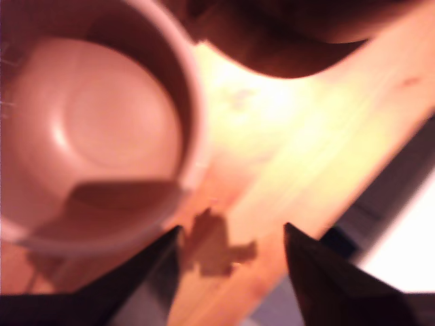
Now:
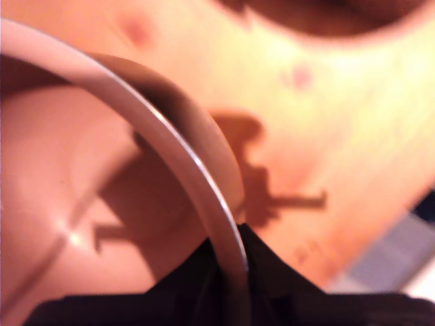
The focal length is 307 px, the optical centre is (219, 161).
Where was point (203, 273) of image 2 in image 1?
on the gripper
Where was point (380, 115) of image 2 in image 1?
[309, 135]
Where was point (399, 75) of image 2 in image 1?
[326, 101]
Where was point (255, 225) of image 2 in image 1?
[187, 239]
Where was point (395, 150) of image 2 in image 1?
[320, 168]
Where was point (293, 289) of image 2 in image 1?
on the gripper
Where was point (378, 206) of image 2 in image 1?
[305, 222]
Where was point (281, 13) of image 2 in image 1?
[230, 31]
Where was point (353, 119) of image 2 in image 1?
[287, 136]
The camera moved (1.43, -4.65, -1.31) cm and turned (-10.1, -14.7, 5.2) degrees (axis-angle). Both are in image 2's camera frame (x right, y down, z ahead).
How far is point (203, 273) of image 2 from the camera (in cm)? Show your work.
Match in image 1: it moves with the camera, so can't triangulate
Depth by eye ≈ 9.0 cm
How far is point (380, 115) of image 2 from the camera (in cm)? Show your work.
Match in image 1: (309, 135)
Lens distortion: small
Without the rotation = (309, 135) rotated by (10.1, 14.7, -5.2) degrees = (403, 59)
Disparity in y = 59 − 115 = -56 px
Pixels from centre = 59 − 161 = -102 px
Depth = (focal length × move down − pixels from centre × move ahead) / disparity = (307 × (-4.65) − (-102) × (-1.31)) / (-56) = (-1427.55 − 133.62) / (-56) = -1561.17 / (-56) = 27.9 cm
